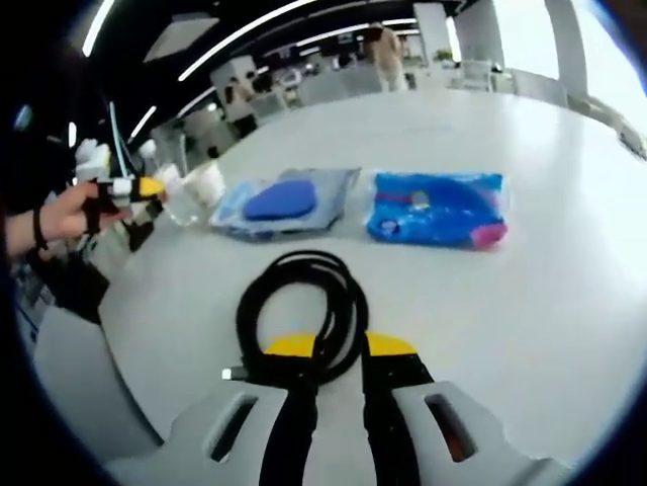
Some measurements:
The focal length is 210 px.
Input: Give me the depth of the blue packet near (438, 208). Report lengths in inches.
Output: 7.1
Input: Which is at less depth: the point at (214, 229) or the point at (438, 92)?
Output: point at (214, 229)
Input: The point at (378, 116) — depth? Report lengths in inches.
Output: 18.3
Input: Could you check if the point at (199, 108) is closer to the camera than 200 inches?
Output: yes
Input: What's the camera depth reading for the point at (491, 183)? Report lengths in inches.
Output: 5.9
Input: The point at (450, 164) — depth? Report lengths in inches.
Output: 9.4
Input: Range to the point at (474, 114)? Report lengths in inches.
Output: 14.5
